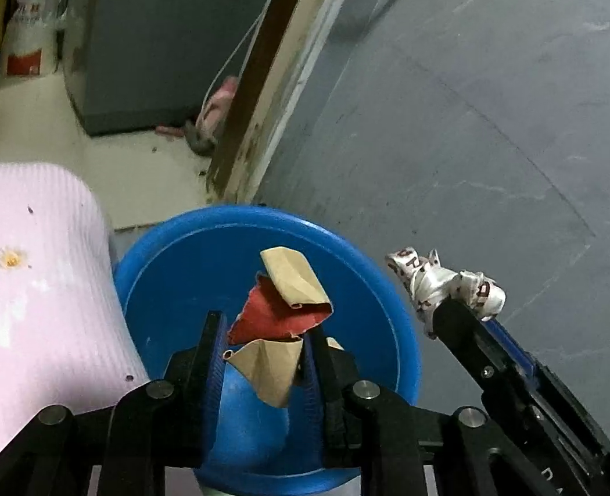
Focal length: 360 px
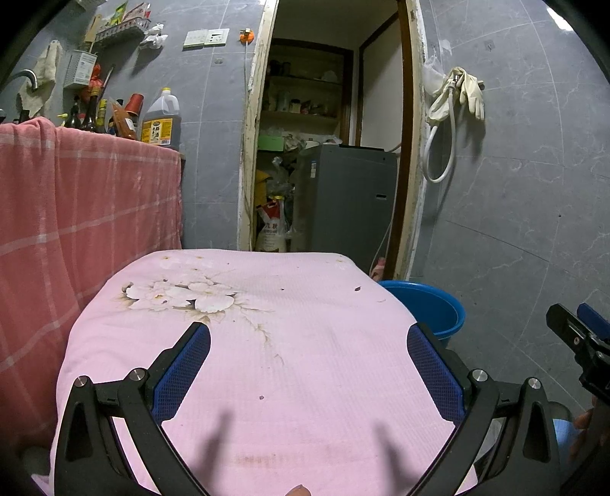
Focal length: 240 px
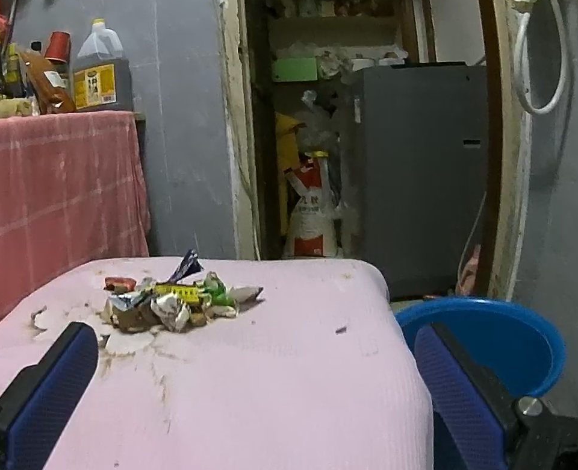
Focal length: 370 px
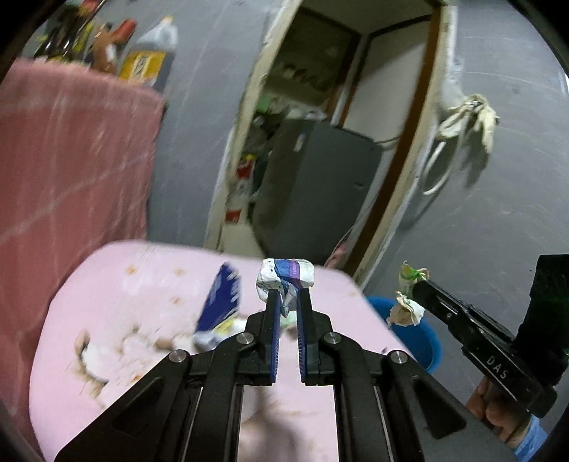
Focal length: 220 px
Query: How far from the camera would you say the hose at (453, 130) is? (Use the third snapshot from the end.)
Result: approximately 69.7 centimeters
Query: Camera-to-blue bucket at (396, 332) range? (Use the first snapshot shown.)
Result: approximately 32.3 centimeters
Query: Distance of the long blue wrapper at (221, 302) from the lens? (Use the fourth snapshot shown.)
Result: approximately 22.4 centimeters
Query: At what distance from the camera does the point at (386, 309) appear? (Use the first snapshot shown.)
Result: approximately 34.1 centimeters
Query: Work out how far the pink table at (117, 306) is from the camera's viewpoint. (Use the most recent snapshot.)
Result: approximately 17.7 centimeters
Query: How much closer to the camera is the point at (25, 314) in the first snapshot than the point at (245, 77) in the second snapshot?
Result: 52.5 centimeters
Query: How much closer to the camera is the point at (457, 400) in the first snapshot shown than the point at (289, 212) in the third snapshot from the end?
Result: 115.3 centimeters
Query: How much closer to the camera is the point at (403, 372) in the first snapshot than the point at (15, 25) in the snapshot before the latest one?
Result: 43.5 centimeters
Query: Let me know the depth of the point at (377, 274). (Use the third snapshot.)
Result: approximately 49.4 centimeters
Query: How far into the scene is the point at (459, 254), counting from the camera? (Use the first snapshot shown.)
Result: approximately 61.5 centimeters
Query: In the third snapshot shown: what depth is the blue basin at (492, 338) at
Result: approximately 51.5 centimeters
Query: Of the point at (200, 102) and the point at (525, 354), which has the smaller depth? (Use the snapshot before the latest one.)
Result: the point at (525, 354)
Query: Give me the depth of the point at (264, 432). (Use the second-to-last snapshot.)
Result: approximately 22.6 centimeters
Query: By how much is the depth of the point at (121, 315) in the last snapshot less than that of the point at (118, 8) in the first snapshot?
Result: 46.0 centimeters
